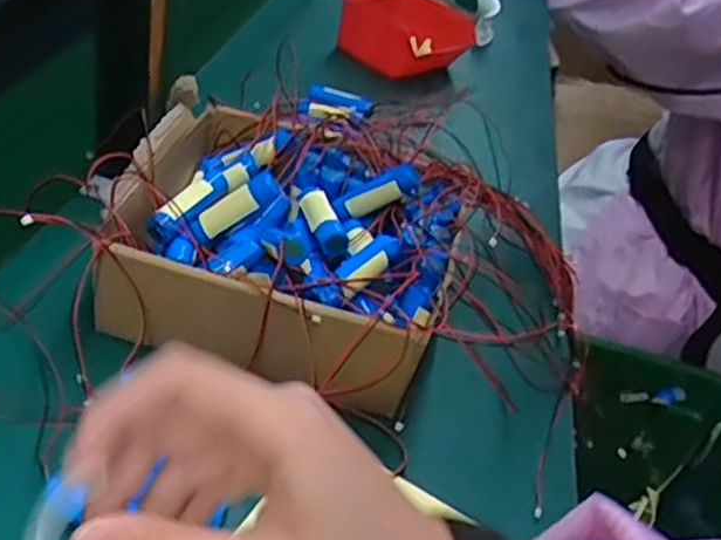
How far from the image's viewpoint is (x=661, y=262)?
897 mm

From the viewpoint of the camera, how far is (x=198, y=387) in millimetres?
232

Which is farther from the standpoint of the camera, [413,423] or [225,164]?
[225,164]

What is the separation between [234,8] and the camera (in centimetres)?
140.5

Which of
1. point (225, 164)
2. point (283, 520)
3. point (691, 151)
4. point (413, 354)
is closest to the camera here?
point (283, 520)

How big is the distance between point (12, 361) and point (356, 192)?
246mm

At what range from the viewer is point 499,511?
1.454ft

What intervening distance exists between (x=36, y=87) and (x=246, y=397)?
56.3 cm

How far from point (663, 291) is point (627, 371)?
0.11 m

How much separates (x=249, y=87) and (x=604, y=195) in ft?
1.56

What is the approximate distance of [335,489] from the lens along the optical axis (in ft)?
0.78

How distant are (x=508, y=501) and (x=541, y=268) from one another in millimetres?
204

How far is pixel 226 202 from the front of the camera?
50.6 cm

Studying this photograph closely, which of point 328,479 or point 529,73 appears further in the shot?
point 529,73

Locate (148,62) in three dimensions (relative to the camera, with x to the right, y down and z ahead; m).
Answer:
(-0.153, -0.149, 0.557)

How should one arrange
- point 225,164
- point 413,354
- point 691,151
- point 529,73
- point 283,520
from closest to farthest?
1. point 283,520
2. point 413,354
3. point 225,164
4. point 691,151
5. point 529,73

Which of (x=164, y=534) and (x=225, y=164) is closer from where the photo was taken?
(x=164, y=534)

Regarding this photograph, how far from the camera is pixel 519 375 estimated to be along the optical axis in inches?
18.76

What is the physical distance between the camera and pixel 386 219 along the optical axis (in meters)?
0.52

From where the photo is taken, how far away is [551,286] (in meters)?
0.60

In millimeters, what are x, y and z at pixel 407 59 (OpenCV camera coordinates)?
(54, -240, 884)

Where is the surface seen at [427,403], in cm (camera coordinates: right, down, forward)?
(4.1, 8.0, 46.8)

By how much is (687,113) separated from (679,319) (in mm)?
285
